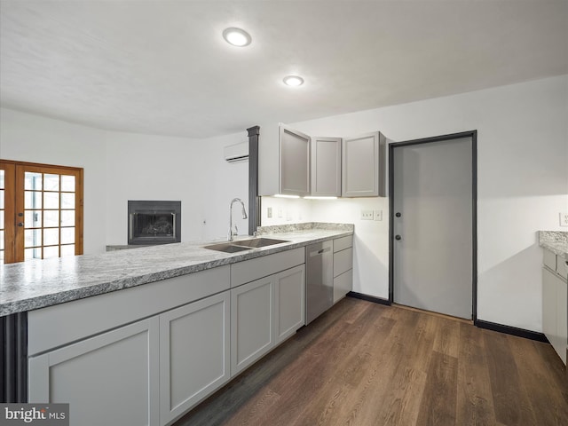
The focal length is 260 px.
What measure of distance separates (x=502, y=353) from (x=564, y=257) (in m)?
0.93

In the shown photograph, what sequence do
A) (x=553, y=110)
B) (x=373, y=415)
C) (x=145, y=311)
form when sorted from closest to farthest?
1. (x=145, y=311)
2. (x=373, y=415)
3. (x=553, y=110)

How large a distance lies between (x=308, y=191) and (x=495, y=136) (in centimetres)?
191

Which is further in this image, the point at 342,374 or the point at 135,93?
the point at 135,93

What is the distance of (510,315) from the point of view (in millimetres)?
2486

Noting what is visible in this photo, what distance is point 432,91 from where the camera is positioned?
106 inches

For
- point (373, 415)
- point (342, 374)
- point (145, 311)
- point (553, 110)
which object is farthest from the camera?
point (553, 110)

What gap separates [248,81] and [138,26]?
0.98 m

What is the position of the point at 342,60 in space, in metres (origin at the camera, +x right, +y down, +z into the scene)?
(0.47, -1.23, 2.12)

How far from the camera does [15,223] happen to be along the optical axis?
11.1 feet

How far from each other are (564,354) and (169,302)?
103 inches

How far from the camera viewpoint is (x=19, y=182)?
3.39 m

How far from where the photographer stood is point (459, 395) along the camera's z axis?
5.56 feet

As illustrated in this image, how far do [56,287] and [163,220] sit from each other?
386 cm

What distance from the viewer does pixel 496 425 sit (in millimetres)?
1458

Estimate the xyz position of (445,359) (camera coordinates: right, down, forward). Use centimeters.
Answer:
(128, 117, 208)

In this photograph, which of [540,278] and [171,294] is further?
[540,278]

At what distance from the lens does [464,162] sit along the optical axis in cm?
278

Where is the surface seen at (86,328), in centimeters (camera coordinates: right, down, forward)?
(-78, 46, 103)

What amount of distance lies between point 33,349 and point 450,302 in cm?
336

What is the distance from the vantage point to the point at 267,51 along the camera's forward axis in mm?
2006

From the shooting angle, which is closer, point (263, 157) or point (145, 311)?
point (145, 311)

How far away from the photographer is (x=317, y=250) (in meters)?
2.62
